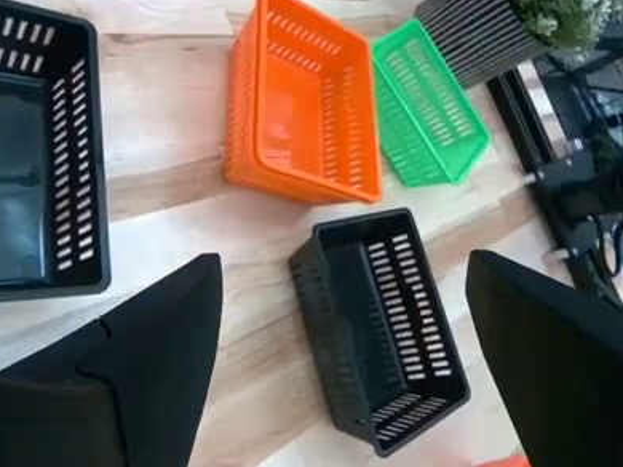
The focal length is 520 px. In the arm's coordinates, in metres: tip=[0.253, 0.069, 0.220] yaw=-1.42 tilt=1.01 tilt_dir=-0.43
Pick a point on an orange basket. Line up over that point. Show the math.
Orange basket: pixel (301, 143)
Going straight down, the gripper lands at: (29, 365)
Error right in the image ≈ 0.181 m
Error up in the image ≈ 0.194 m
Image right, in the arm's axes = (cos(yaw), sin(yaw)) = (cos(-1.42), sin(-1.42)) = (0.150, -0.989)
Image up, in the arm's axes = (-sin(yaw), cos(yaw)) = (0.989, 0.150)
Move = error right * image right + error up * image up = 0.181 * (0.150, -0.989) + 0.194 * (0.989, 0.150) = (0.219, -0.150) m
Target = tip + move = (0.253, 0.069) + (0.219, -0.150) = (0.472, -0.081) m
Length of the move = sqrt(0.219^2 + (-0.150)^2) = 0.265 m
Lined up before the move (within 0.02 m)? 0.265 >= 0.02, so no
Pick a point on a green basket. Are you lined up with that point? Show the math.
Green basket: pixel (440, 163)
Going straight down, the gripper lands at: (29, 365)
Error right in the image ≈ 0.306 m
Error up in the image ≈ 0.193 m
Image right, in the arm's axes = (cos(yaw), sin(yaw)) = (cos(-1.42), sin(-1.42)) = (0.150, -0.989)
Image up, in the arm's axes = (-sin(yaw), cos(yaw)) = (0.989, 0.150)
Move = error right * image right + error up * image up = 0.306 * (0.150, -0.989) + 0.193 * (0.989, 0.150) = (0.237, -0.274) m
Target = tip + move = (0.253, 0.069) + (0.237, -0.274) = (0.490, -0.205) m
Length of the move = sqrt(0.237^2 + (-0.274)^2) = 0.362 m
Lined up (within 0.02 m)? 0.362 >= 0.02, so no
